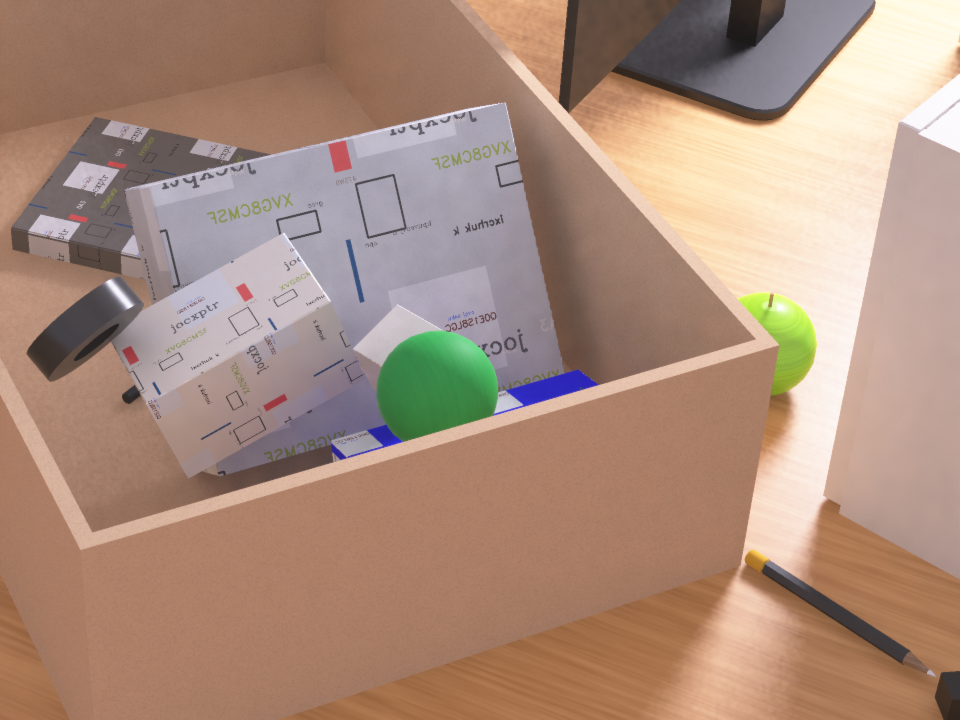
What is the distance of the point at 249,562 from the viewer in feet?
3.903

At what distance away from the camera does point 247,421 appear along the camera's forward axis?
132.4cm

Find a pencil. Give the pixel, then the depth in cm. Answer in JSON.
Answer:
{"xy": [835, 611], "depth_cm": 135.2}

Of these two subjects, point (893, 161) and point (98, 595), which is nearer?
point (98, 595)

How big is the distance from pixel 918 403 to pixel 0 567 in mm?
536

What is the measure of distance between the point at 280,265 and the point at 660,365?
0.786 ft

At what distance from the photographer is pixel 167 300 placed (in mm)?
1327

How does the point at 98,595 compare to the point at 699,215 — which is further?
the point at 699,215

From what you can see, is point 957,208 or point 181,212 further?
point 181,212

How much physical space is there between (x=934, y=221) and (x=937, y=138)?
0.162 feet

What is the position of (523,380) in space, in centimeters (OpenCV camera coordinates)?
(2.7, 1.3, 144.5)

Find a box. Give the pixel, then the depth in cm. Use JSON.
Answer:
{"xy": [238, 354], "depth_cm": 128.8}

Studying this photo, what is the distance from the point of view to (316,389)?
4.373 feet

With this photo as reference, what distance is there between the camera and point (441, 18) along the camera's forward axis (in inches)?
61.39

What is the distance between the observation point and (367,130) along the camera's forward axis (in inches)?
67.42

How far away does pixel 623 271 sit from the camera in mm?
1409

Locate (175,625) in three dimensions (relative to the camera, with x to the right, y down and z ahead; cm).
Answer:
(-15.5, 13.6, 119.3)

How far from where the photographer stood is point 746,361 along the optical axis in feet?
4.183

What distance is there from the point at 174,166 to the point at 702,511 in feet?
1.647
